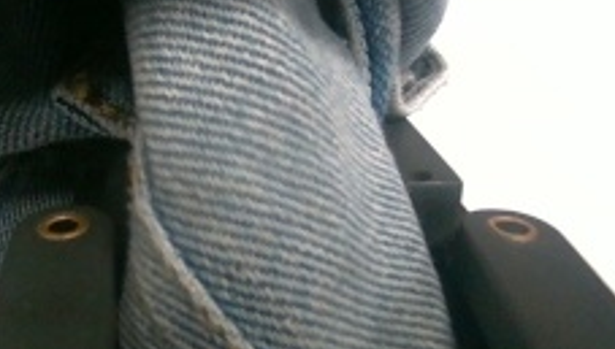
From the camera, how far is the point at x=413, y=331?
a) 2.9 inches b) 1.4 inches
a
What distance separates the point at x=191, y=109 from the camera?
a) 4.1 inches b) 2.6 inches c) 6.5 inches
b
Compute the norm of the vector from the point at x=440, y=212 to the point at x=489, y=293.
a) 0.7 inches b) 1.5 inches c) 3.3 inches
a
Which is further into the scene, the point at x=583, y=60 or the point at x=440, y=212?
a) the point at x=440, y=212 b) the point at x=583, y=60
b
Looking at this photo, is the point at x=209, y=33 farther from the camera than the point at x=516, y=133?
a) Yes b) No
b
